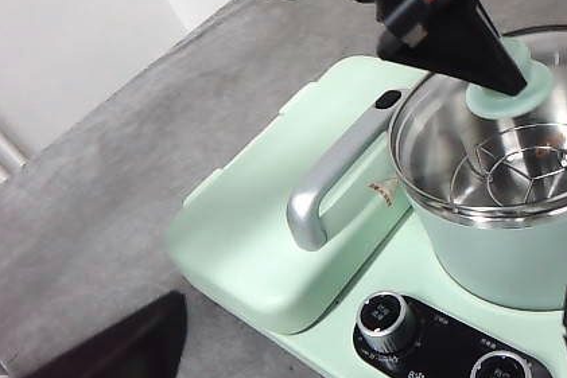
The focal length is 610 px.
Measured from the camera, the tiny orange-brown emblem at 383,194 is 43.4 centimeters away.
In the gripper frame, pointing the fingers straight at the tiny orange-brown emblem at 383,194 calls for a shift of 0.6 centimeters right and 10.6 centimeters down.
